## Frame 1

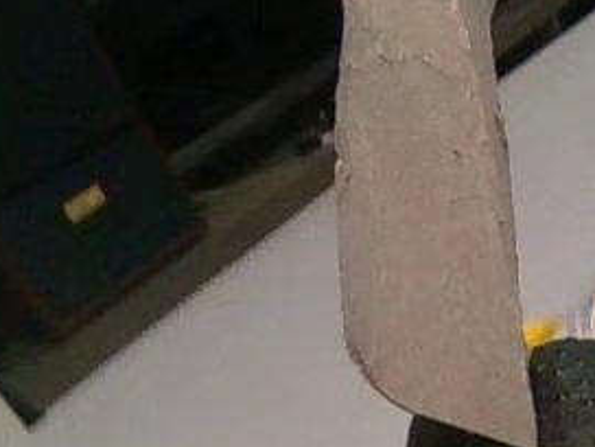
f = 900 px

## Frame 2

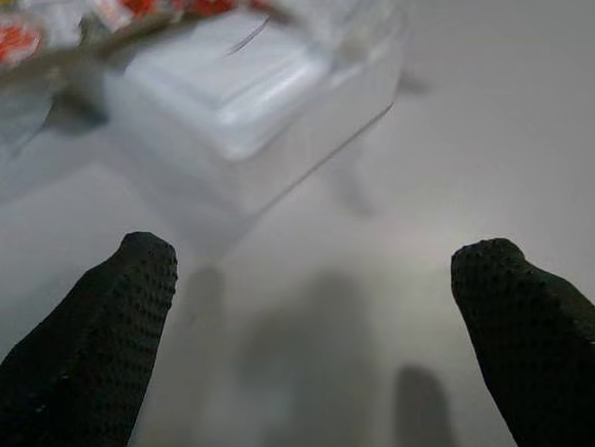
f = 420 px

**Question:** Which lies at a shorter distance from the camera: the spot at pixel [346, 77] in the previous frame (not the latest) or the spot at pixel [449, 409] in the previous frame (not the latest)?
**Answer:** spot at pixel [449, 409] in the previous frame (not the latest)

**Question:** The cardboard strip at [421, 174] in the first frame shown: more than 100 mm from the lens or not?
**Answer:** no

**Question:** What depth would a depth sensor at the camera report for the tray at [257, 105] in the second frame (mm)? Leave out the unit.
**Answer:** 148

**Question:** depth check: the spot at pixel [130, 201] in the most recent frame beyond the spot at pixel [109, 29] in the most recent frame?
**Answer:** no

